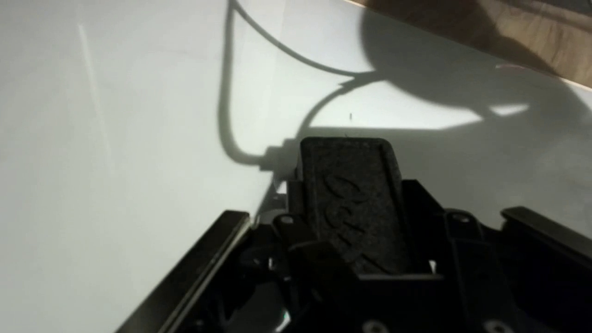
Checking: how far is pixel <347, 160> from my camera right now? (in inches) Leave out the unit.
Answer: 6.7
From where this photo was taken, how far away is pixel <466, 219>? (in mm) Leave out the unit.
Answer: 124
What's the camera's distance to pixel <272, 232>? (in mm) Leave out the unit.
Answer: 123
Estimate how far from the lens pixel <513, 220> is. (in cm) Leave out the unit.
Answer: 12.0
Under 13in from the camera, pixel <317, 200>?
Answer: yes
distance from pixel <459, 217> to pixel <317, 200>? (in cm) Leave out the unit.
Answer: 5.8
